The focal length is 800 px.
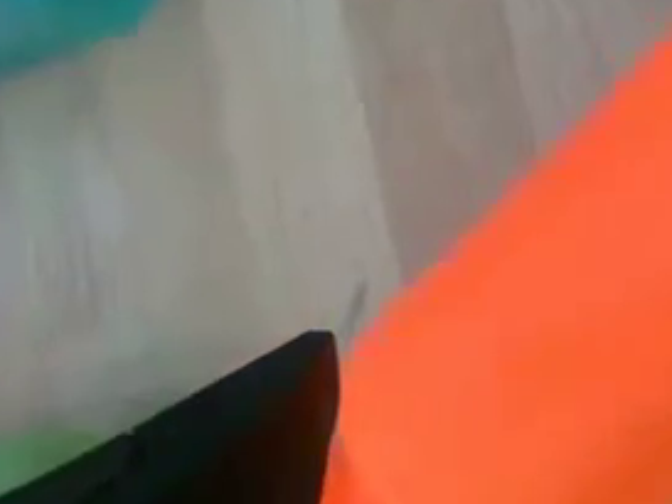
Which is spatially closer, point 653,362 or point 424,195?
point 653,362

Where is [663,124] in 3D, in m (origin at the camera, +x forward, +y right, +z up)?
(0.129, 0.056, 0.022)

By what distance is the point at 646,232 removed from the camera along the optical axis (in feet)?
0.418

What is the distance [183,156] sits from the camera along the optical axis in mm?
268

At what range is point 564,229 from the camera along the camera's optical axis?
137 mm

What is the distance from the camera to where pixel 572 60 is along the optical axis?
0.200 metres

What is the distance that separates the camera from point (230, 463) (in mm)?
79

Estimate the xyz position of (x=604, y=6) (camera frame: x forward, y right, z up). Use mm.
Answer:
(194, 69, 64)

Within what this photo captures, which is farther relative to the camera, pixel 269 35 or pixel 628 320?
pixel 269 35

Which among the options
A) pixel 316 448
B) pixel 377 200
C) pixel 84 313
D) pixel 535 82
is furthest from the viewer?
pixel 84 313

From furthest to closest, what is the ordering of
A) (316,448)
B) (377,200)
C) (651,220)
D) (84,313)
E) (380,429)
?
(84,313) > (377,200) > (380,429) > (651,220) > (316,448)

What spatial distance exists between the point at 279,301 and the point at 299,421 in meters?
0.159

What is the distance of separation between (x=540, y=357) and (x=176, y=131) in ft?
0.545

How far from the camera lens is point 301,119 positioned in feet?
0.801

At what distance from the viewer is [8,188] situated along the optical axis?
12.13 inches

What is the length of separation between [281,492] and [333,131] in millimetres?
161

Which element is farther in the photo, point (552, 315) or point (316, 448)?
point (552, 315)

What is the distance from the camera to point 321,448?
0.102 m

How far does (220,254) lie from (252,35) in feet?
0.225

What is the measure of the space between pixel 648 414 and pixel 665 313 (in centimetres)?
1.9

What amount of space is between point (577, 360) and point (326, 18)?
14.3 centimetres

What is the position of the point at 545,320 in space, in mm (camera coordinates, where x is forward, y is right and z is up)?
(137, 37, -12)

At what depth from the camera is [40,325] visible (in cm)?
30.4
